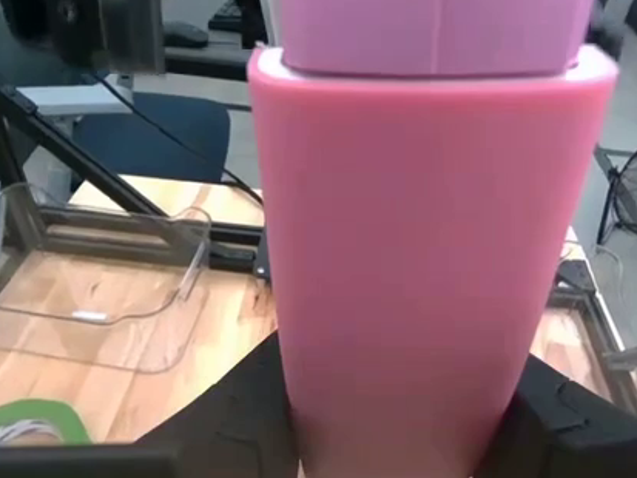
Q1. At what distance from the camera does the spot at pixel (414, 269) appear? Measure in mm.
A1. Approximately 60 mm.

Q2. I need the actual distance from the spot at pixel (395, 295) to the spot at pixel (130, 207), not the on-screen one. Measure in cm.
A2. They're about 59.1 cm apart.

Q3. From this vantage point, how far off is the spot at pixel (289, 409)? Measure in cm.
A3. It's roughly 7.8 cm from the lens.

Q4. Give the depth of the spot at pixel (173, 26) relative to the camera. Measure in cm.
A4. I'd estimate 106.6 cm.

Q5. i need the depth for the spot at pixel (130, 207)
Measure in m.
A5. Around 0.604 m.

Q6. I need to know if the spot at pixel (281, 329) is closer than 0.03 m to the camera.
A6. No.

